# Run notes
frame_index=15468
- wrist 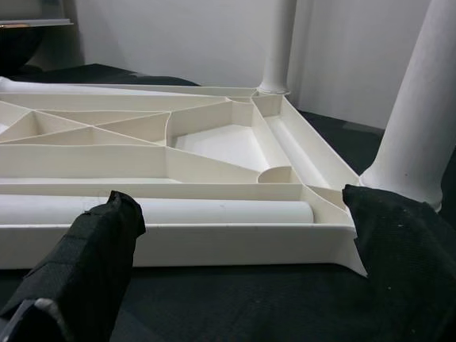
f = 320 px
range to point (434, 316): 0.064 meters.
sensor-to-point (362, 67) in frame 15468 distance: 0.480 meters.
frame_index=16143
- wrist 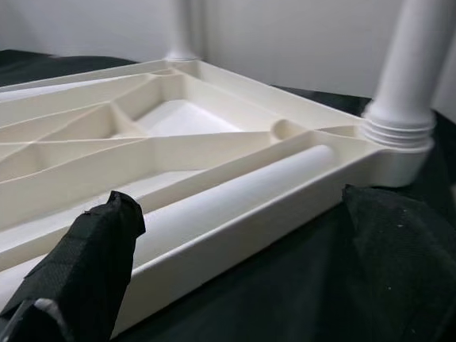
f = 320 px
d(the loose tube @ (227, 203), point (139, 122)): 0.215 meters.
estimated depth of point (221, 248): 0.180 meters.
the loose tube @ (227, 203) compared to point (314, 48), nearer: The loose tube @ (227, 203).
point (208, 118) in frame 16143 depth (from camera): 0.384 meters.
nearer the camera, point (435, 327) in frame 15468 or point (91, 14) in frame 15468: Point (435, 327) in frame 15468.
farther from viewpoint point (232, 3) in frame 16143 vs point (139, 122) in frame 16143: Point (232, 3) in frame 16143.
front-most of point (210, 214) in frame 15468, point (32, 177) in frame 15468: Point (210, 214) in frame 15468.
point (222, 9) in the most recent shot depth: 0.531 meters.
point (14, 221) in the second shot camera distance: 0.223 meters.
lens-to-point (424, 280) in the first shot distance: 0.067 meters.
